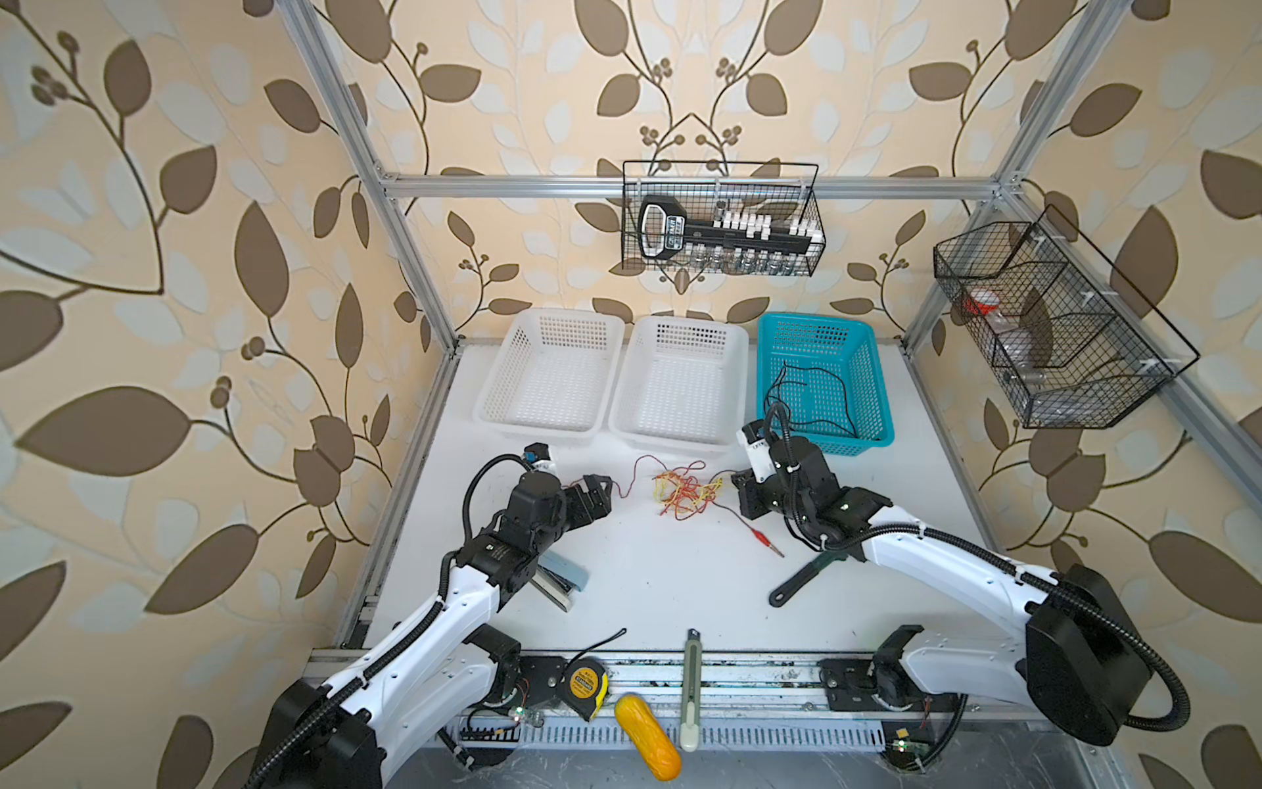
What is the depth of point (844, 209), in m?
0.980
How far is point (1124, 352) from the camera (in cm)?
66.2
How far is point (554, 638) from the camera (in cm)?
82.3
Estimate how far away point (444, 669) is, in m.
0.593
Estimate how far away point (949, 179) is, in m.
0.930
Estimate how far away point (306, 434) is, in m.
0.779
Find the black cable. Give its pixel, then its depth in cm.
(772, 392), 111.2 cm
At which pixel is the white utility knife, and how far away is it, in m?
(692, 718), 0.709 m
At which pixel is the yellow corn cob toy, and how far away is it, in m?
(635, 717), 0.691 m
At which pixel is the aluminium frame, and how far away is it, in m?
(1182, 392), 0.595 m
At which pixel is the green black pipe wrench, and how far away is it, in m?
(777, 596), 0.834 m
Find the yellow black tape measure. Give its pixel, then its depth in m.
(585, 682), 0.725 m
